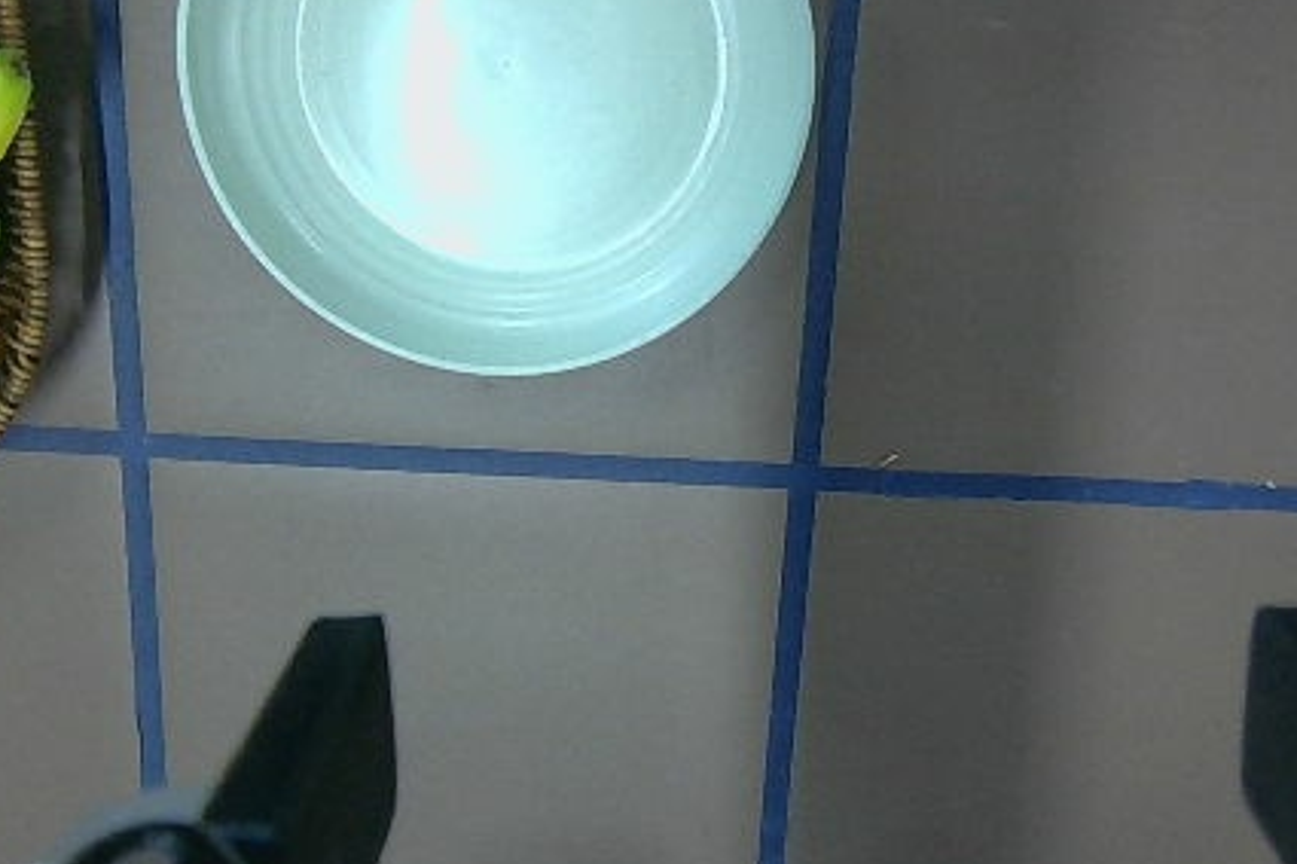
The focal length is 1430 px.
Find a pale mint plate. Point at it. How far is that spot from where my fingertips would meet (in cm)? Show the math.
Where the fingertips would meet: at (815, 642), depth ~ 15.9 cm
Pale mint plate: at (495, 38), depth ~ 45.9 cm
Ahead = object depth - fingertip depth = 45.9 - 15.9 = 30.0 cm
Right of the fingertips ~ -8.1 cm
Down from the fingertips ~ -12.1 cm
Distance = sqrt(ahead**2 + right**2 + down**2) = sqrt(30.0**2 + (-8.1)**2 + (-12.1)**2) = 33.3 cm
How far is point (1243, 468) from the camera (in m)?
0.511
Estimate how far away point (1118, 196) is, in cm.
48.1
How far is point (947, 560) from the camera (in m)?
0.522
